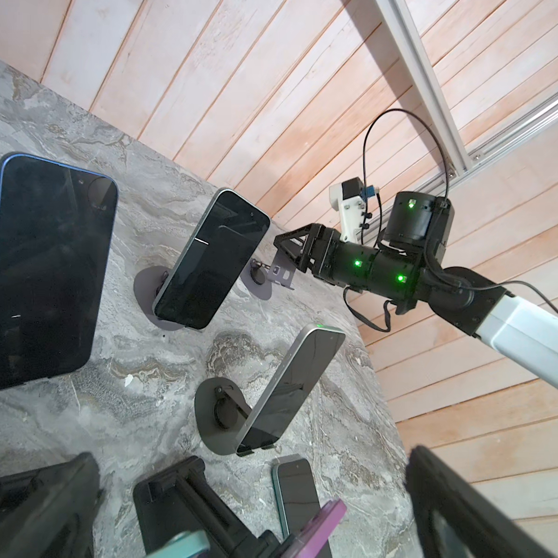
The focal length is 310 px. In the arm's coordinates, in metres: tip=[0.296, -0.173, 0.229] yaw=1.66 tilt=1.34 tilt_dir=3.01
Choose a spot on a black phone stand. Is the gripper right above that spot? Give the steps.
Black phone stand: pixel (178, 504)
Spot straight below the gripper: (34, 544)
Gap right in the image ≈ 0.092 m
Gap up in the image ≈ 0.031 m
Image right, in the arm's axes = (cos(yaw), sin(yaw)) = (cos(1.66), sin(1.66)) = (-0.089, 0.996)
Image up, in the arm's axes = (-sin(yaw), cos(yaw)) = (-0.996, -0.089)
Move = gap right * image right + gap up * image up = 0.092 * (-0.089, 0.996) + 0.031 * (-0.996, -0.089) = (-0.039, 0.089) m
Goal = tip + move = (0.296, -0.173) + (-0.039, 0.089) = (0.257, -0.084) m
Distance to move = sqrt((-0.039)^2 + 0.089^2) = 0.097 m
Lined up (within 0.02 m)? 0.097 >= 0.02, so no
